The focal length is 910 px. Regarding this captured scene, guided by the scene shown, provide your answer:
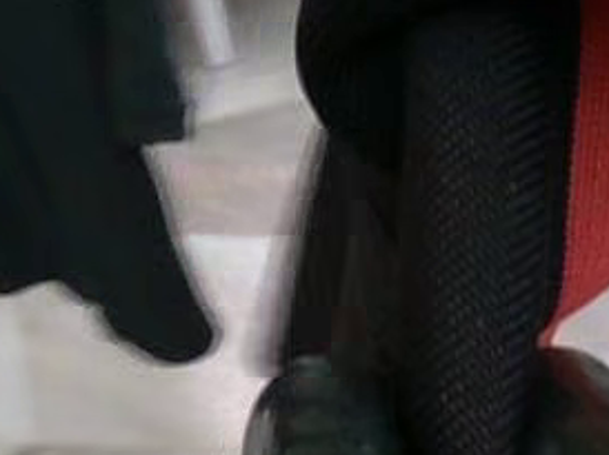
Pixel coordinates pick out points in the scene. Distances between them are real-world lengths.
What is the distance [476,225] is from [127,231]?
59.6 cm

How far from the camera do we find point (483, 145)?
75 millimetres

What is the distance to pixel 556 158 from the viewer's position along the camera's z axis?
7.7cm

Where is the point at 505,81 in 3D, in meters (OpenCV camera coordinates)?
(0.017, -0.012, 0.075)

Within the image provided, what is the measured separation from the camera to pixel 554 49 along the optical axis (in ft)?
0.248

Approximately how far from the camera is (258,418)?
3.01 inches

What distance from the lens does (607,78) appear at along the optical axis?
0.251ft

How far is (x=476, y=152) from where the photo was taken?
7.5cm

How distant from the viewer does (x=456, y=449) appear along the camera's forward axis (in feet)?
0.229

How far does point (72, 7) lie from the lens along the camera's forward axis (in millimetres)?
541

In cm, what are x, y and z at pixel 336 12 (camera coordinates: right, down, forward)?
(0.3, -1.9, 8.2)

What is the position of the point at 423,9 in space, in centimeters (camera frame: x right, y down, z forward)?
(1.0, -1.8, 7.7)

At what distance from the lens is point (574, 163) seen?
0.080 meters
